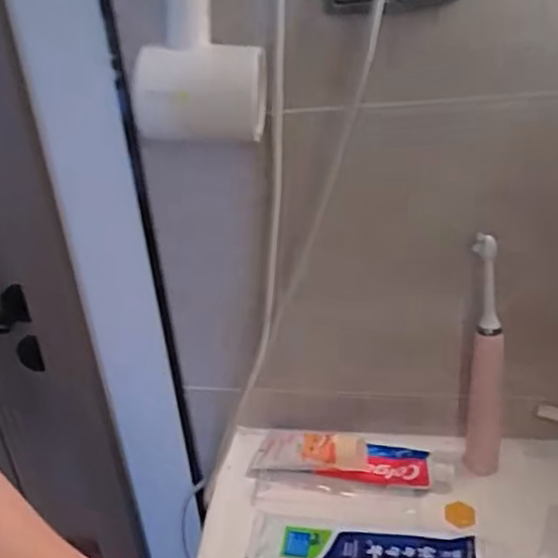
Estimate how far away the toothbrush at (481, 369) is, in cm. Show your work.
Edge pixels: (492, 235), (481, 475)
Real span across the view ≈ 21.9 cm
Apparent span = √((492 − 481)² + (475 − 235)²) = 240 px
Focal length ≈ 640 px
Distance from the camera = focal length × real span ÷ apparent span = 640 × 21.9 ÷ 240 = 58.4 cm
